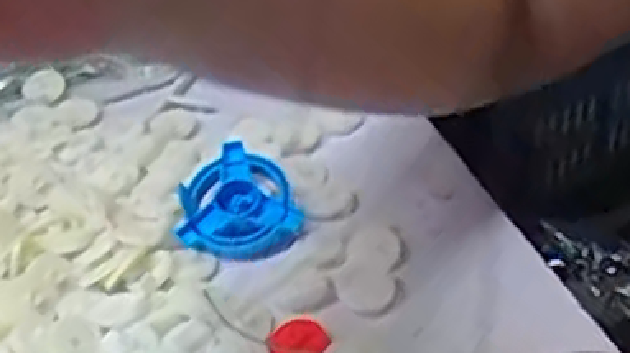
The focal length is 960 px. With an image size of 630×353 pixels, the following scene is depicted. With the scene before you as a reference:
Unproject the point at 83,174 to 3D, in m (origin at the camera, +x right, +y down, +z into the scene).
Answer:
(-0.113, -0.001, 0.465)

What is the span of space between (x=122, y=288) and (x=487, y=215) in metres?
0.162

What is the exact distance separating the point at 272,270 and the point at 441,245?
74 millimetres

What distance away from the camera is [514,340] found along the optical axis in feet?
1.221

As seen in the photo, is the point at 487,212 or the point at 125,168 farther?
the point at 125,168

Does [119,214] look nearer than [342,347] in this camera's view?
No

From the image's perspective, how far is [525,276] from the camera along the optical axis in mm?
395

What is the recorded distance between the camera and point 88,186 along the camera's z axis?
448mm

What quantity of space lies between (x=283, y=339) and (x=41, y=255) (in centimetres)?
11.7

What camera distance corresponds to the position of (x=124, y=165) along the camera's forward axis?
0.471m

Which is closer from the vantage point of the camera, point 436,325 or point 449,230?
point 436,325

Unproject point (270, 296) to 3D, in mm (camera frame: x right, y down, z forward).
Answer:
(-19, 50, 400)

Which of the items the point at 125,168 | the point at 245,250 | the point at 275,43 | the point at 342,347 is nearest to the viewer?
the point at 275,43

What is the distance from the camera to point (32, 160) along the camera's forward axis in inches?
19.21

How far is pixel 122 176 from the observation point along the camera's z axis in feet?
1.530

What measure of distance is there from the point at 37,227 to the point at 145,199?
2.07 inches

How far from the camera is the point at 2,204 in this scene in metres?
0.455

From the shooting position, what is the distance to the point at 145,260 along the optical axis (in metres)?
0.412

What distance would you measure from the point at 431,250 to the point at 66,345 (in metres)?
0.157

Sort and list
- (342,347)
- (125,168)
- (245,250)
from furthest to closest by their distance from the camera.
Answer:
(125,168)
(245,250)
(342,347)

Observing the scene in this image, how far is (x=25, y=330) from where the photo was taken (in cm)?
38.7

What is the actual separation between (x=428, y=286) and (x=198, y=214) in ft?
0.350

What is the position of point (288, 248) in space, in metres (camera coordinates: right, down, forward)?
(-0.012, 0.032, 0.421)
